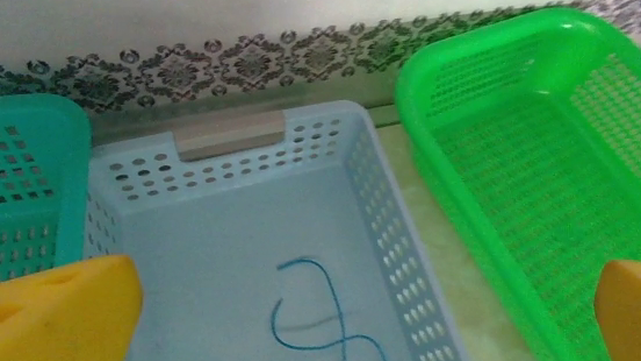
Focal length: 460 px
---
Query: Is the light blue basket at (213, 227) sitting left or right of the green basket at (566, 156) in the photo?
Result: left
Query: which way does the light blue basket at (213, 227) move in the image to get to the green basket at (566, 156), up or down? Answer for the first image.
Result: up
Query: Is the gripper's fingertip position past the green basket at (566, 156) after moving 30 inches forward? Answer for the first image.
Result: yes
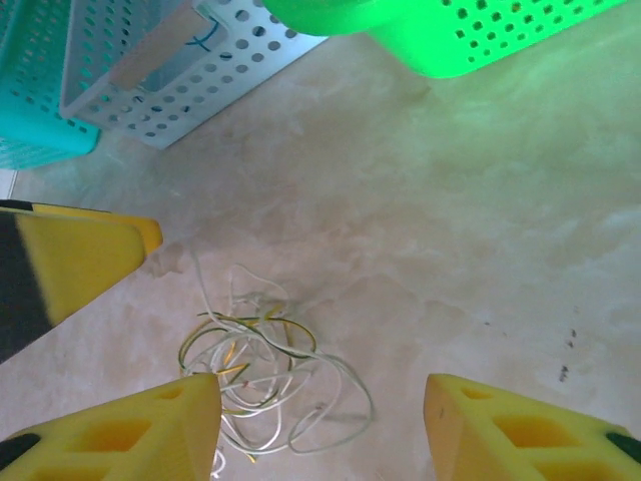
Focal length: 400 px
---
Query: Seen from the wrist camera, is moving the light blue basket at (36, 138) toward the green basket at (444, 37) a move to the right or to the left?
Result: right
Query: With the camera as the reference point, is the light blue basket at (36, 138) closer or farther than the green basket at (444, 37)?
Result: farther
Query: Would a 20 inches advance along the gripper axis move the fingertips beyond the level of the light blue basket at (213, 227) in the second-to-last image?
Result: yes
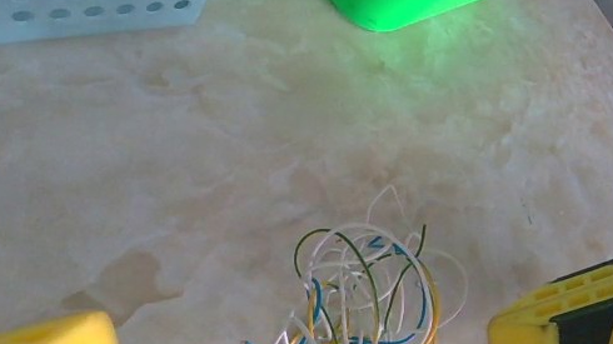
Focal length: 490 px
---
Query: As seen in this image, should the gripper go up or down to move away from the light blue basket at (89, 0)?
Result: down
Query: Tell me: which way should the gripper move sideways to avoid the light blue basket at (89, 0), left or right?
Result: right
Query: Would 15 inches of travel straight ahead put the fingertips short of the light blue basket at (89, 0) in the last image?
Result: no
